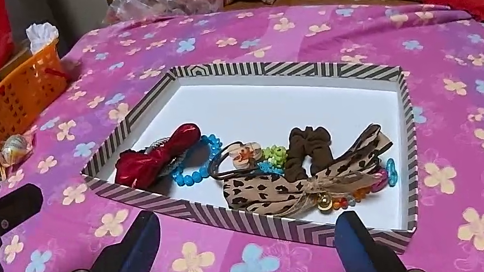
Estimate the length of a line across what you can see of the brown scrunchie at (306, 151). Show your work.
True size ≈ 4.2 cm
Opposite edges: (287, 154), (331, 154)
Size in the image = 331 - 287 = 44 px
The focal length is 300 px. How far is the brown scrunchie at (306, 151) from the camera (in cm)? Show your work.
Depth = focal length * true size / size in the image = 300 * 4.2 / 44 = 28.6 cm
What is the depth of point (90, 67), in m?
0.647
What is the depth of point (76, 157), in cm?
39.1
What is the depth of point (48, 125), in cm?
48.5
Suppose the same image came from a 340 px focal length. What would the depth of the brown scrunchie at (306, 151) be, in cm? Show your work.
Depth = focal length * true size / size in the image = 340 * 4.2 / 44 = 32.5 cm
